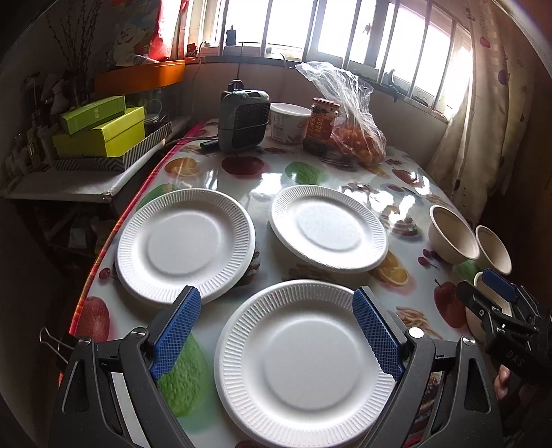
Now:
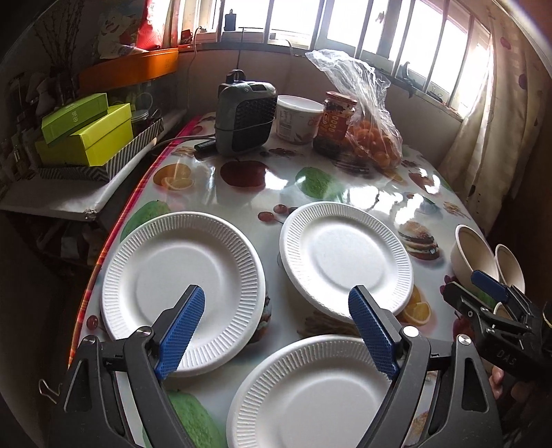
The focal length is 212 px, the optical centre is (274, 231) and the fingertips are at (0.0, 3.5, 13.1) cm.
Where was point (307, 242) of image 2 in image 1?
[292, 212]
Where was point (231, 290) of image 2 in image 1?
[227, 244]
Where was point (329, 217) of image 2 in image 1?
[312, 197]
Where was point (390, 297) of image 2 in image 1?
[365, 255]
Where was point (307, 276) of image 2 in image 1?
[292, 236]
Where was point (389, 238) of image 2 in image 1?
[366, 214]
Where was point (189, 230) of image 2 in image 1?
[196, 201]
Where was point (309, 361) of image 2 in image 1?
[291, 301]
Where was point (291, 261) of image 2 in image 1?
[277, 223]
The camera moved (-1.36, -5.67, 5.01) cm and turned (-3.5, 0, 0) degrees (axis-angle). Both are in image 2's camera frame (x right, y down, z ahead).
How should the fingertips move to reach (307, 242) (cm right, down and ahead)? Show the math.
In image 1: (292, 212)
Lens distortion: small
Corrected for the turn = (292, 212) rotated by (3.5, 0, 0) degrees = (292, 199)
Disparity in y = 199 − 242 = -43 px
Pixels from centre = 199 − 231 = -32 px
Depth = (focal length × move down − pixels from centre × move ahead) ÷ disparity = (212 × (-5.67) − (-32) × 5.01) ÷ (-43) = (-1202.04 − (-160.32)) ÷ (-43) = -1041.72 ÷ (-43) = 24.2 cm
Right of the camera = (x − centre x) × depth ÷ focal length = (307 − 274) × 24.2 ÷ 212 = 3.8 cm
Down from the camera = (y − centre y) × depth ÷ focal length = (242 − 231) × 24.2 ÷ 212 = 1.3 cm
Offset = (right, down, depth) − fingertips = (3.8, 1.3, 24.2) − (0.0, 3.5, 13.1) = (3.8, -2.2, 11.1) cm
Between the fingers? no
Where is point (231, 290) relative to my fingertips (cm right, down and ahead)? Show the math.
In image 1: (227, 244)
Lens distortion: small
Corrected for the turn = (227, 244) rotated by (3.5, 0, 0) degrees = (227, 231)
Disparity in y = 231 − 290 = -59 px
Pixels from centre = 231 − 231 = 0 px
Depth = (focal length × move down − pixels from centre × move ahead) ÷ disparity = (212 × (-5.67) − 0 × 5.01) ÷ (-59) = (-1202.04 − 0) ÷ (-59) = -1202.04 ÷ (-59) = 20.4 cm
Right of the camera ≈ -4.3 cm
Down from the camera ≈ 5.9 cm
Offset = (right, down, depth) − fingertips = (-4.3, 5.9, 20.4) − (0.0, 3.5, 13.1) = (-4.3, 2.4, 7.3) cm
Between the fingers? no
